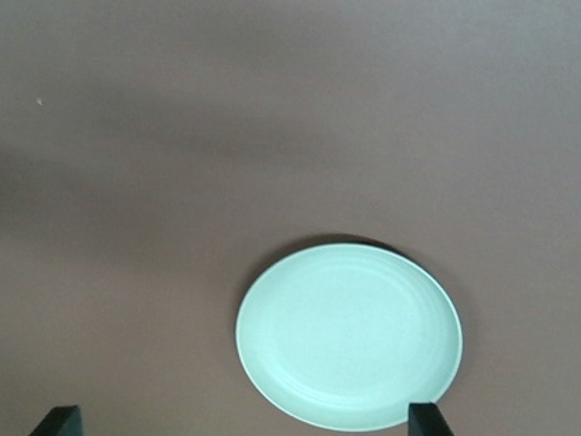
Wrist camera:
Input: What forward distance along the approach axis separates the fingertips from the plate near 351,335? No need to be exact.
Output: 39 cm from the fingertips.
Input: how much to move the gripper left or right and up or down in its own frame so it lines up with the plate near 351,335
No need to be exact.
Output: It's 8 cm right and 11 cm down.
